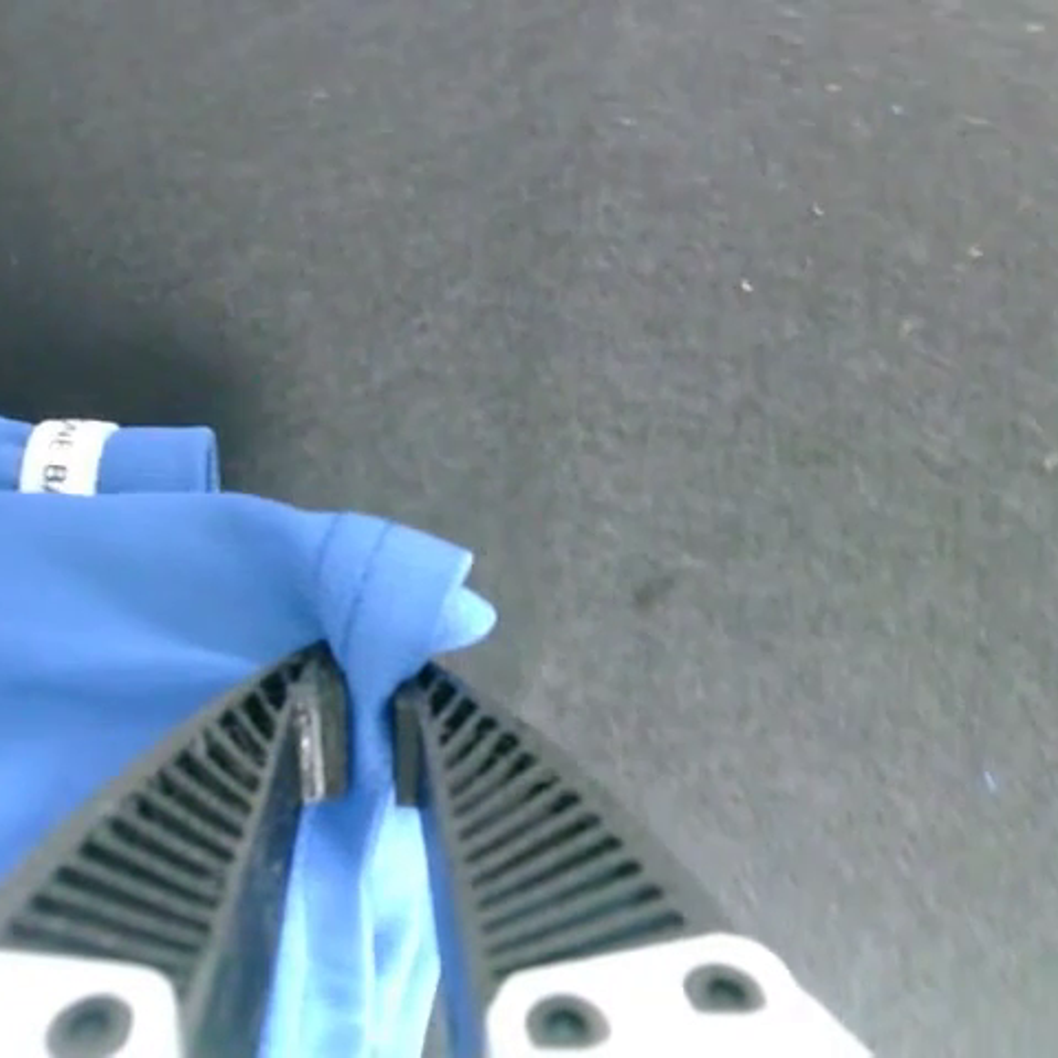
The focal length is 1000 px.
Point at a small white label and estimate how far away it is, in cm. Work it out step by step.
Pixel: (65, 446)
Opposite edges: (24, 454), (99, 458)
Size in the image = √((99 - 24)² + (458 - 454)²) = 75 px
Physical size ≈ 1.2 cm
Depth = focal length × physical size / size in the image = 1000 × 1.2 / 75 = 16.0 cm
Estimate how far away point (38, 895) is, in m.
0.086
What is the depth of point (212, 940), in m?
0.085
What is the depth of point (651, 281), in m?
0.190
